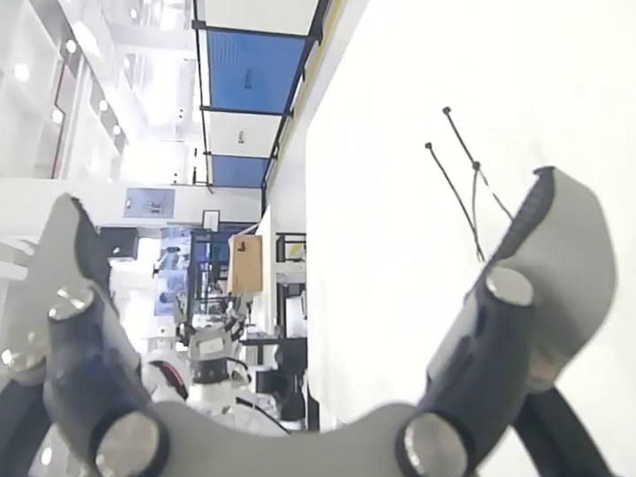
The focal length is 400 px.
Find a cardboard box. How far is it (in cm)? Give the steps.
Location: (244, 264)
Endpoints: (245, 234), (245, 293)
Size in the image = 293 - 234 = 59 px
True size: about 27.6 cm
Depth = focal length * true size / size in the image = 400 * 27.6 / 59 = 187.1 cm
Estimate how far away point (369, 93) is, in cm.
55.3
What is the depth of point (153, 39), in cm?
650.6
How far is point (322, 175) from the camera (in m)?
0.792
